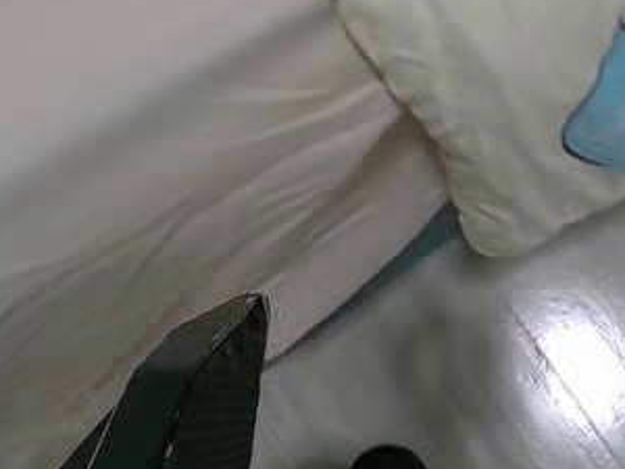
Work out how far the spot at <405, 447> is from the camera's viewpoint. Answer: 67.7 centimeters
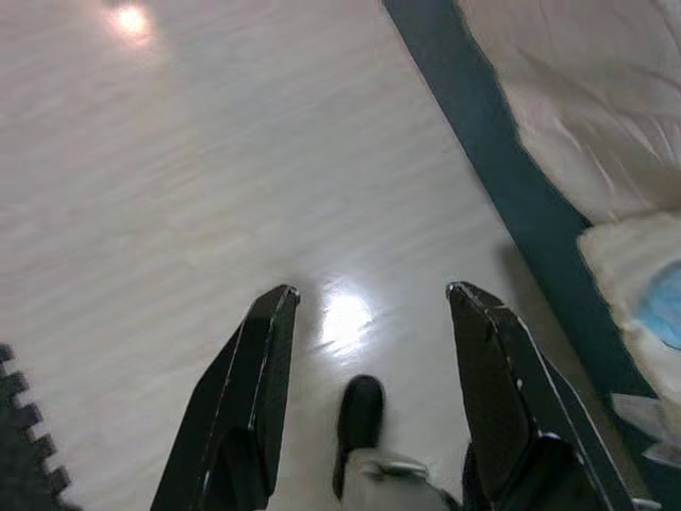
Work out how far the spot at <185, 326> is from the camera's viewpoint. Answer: 69.6 centimeters
